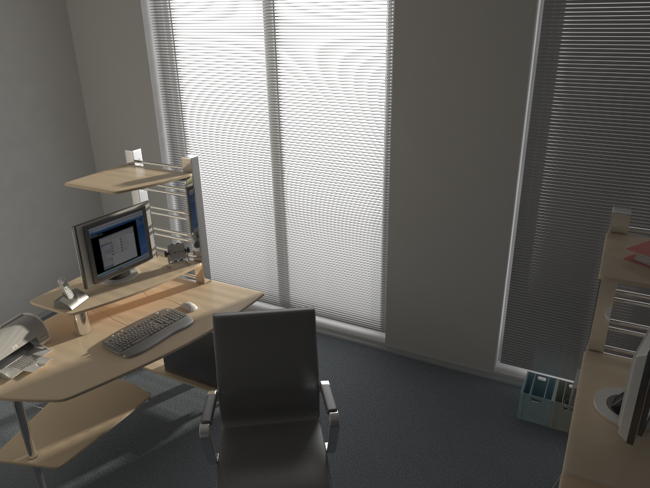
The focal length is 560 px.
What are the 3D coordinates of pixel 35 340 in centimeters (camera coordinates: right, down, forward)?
(-153, 51, 298)

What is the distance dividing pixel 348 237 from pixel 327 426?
1.35 m

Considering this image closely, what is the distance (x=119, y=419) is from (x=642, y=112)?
10.8 feet

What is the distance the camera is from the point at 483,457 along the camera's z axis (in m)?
3.20

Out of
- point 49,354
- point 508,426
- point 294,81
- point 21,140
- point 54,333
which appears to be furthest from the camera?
point 21,140

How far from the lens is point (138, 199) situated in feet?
12.0

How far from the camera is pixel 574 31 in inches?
118

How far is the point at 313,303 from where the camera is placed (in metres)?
4.48

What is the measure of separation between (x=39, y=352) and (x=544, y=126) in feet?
9.93

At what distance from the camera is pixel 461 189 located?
352 cm

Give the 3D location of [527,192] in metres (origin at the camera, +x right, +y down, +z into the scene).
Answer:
(1.23, -0.31, 3.40)

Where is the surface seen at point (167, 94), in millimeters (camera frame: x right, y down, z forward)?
(-1241, -1171, 4429)

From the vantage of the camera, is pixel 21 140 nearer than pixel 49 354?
No

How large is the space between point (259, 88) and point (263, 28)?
0.41 metres

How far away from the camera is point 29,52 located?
14.1 ft

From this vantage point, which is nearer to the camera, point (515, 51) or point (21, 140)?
point (515, 51)

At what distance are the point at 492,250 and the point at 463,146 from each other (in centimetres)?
69

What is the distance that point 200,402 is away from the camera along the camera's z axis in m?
3.69

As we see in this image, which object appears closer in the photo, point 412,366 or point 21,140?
point 412,366

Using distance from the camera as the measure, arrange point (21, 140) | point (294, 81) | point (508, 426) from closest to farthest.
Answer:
point (508, 426) → point (294, 81) → point (21, 140)

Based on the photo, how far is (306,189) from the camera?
4.14 m

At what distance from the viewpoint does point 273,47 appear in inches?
152

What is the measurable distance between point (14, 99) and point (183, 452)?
9.62 ft
